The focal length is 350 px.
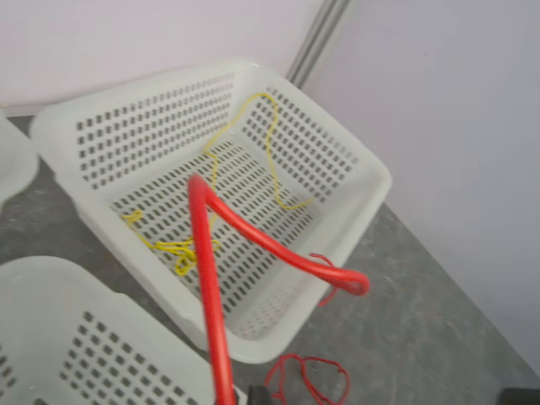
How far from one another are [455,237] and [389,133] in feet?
0.669

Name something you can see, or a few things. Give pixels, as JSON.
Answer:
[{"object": "red strand", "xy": [210, 292]}]

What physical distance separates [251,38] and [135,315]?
53.2 cm

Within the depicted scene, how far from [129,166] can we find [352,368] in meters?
0.325

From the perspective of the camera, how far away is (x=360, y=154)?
0.484 meters

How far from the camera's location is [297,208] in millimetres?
504

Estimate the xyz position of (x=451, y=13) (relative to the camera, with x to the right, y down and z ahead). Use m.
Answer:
(0.273, -0.269, 0.570)

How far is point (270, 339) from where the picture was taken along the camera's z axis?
0.246 metres

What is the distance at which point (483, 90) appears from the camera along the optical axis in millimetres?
566

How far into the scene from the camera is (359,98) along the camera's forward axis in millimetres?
695

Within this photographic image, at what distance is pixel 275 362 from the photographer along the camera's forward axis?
1.154ft

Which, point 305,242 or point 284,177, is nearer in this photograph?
point 305,242

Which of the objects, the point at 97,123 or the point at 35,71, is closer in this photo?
the point at 97,123

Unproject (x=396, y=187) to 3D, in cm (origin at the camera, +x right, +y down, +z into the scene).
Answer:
(23.4, -2.5, 68.5)

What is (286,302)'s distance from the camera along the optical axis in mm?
294

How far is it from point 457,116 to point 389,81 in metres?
0.127

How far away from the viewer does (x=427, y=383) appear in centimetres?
42.9

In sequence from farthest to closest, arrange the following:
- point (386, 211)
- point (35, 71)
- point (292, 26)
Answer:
point (292, 26)
point (386, 211)
point (35, 71)
